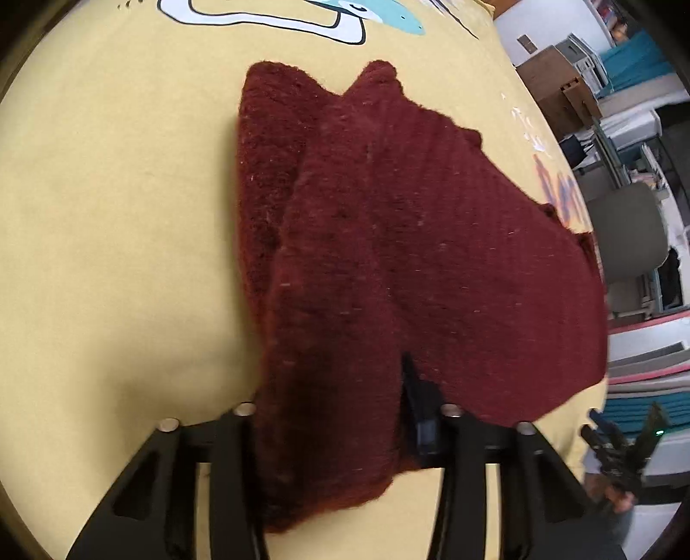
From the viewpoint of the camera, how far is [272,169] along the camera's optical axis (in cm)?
10.1

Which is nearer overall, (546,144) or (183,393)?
(183,393)

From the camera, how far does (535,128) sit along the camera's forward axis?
38.8 centimetres

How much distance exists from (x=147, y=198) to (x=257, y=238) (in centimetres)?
5.9

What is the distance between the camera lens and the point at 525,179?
247 mm

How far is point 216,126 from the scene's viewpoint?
0.105m

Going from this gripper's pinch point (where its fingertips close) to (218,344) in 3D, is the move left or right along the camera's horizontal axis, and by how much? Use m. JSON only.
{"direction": "left", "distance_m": 0.052}

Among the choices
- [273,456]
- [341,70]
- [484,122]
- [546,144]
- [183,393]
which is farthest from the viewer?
[546,144]

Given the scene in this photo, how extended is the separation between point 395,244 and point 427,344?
0.169 feet

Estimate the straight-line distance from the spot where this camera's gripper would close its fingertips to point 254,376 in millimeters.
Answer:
49

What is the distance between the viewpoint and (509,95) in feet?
1.161

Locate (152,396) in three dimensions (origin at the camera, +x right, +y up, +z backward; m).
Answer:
(-0.079, -0.042, -0.080)

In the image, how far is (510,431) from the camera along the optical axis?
2.69 inches

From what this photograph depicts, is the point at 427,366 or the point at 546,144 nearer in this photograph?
the point at 427,366

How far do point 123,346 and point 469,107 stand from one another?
35.5cm

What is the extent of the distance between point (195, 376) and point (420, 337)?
103 millimetres

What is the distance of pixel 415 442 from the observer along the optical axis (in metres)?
0.072

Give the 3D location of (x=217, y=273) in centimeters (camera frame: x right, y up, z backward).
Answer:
(-5.4, 0.8, -10.0)

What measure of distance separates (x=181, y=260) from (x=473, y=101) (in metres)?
0.340

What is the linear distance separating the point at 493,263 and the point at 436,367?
0.081 metres

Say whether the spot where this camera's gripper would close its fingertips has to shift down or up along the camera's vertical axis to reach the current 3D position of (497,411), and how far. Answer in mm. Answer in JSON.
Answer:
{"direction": "down", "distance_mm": 47}

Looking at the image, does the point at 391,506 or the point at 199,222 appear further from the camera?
the point at 391,506

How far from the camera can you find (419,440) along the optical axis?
0.071 m

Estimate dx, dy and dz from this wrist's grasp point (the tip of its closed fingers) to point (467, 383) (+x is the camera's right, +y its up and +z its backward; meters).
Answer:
(0.069, -0.018, -0.006)

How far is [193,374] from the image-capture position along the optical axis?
90 mm

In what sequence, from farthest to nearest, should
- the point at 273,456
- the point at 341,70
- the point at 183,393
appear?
the point at 341,70 > the point at 183,393 > the point at 273,456

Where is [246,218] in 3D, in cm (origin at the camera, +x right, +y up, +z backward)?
(-4.0, 2.9, -9.6)
